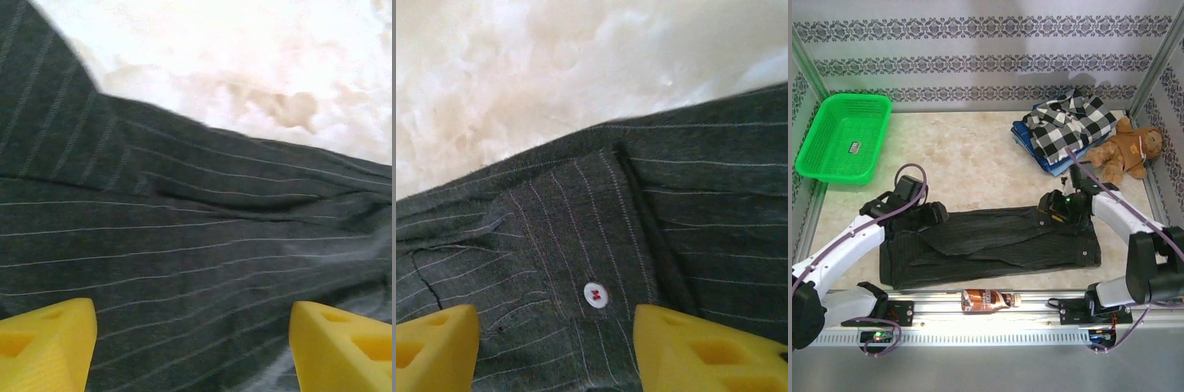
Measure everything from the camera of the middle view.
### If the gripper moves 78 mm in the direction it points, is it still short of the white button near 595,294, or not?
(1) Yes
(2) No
2

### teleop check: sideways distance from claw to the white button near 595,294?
17 mm right

